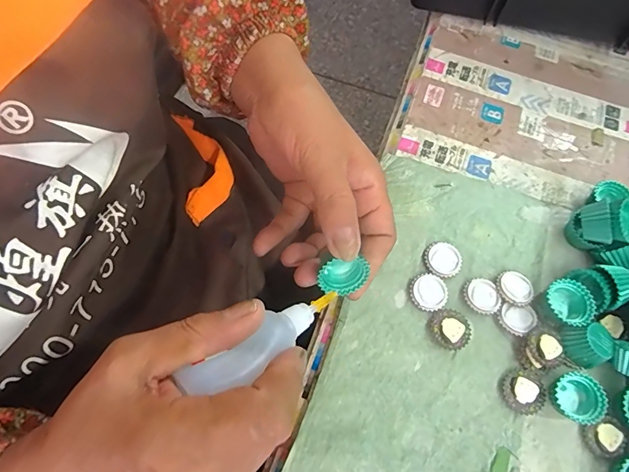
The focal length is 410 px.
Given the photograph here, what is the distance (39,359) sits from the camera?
245mm

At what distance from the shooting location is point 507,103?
14.87 inches

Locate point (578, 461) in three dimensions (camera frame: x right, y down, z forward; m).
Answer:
(0.174, 0.148, 0.270)

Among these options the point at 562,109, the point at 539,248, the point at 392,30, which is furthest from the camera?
the point at 392,30

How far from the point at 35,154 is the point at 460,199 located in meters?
0.291

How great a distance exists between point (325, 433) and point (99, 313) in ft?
0.559

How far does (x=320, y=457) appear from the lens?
0.262 meters

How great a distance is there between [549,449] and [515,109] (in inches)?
10.98

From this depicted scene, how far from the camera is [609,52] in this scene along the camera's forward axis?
1.322ft

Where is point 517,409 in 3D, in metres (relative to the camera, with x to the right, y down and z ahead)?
(0.137, 0.117, 0.277)

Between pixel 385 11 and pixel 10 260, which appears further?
pixel 385 11

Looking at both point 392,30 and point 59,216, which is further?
point 392,30

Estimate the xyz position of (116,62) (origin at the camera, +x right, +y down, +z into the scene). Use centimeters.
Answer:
(-11.0, -9.6, 22.7)

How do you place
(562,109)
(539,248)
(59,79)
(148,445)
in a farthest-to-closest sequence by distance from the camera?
(562,109)
(539,248)
(59,79)
(148,445)

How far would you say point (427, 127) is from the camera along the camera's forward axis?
0.362 m

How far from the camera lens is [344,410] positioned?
275mm

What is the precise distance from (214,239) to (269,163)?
10.1 cm

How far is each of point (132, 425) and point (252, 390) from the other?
50 mm

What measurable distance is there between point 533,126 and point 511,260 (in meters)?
0.134

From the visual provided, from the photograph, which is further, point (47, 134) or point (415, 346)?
point (415, 346)

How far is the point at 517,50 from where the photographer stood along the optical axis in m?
0.402

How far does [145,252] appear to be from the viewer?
310 millimetres

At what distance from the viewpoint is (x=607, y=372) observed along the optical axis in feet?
0.964
